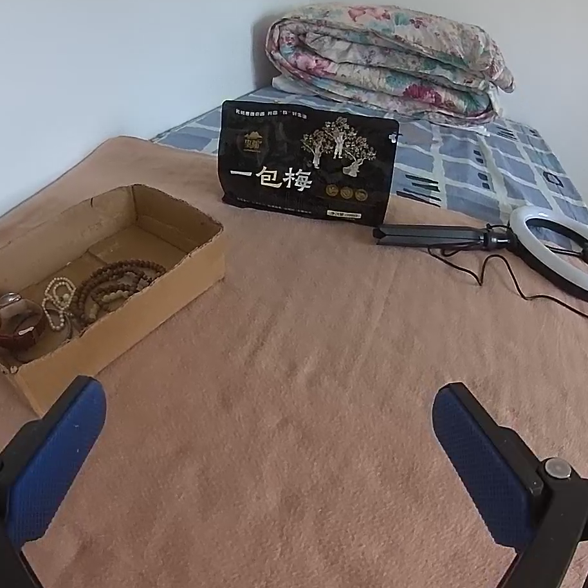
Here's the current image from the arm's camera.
[INFO] the black snack bag @ x=285, y=158 maximum length: 23.3 centimetres.
[INFO] farther from camera (the shallow cardboard box @ x=128, y=222 vs the tan blanket @ x=267, y=492): The shallow cardboard box.
[INFO] distance camera to the black snack bag @ x=285, y=158: 51.4 centimetres.
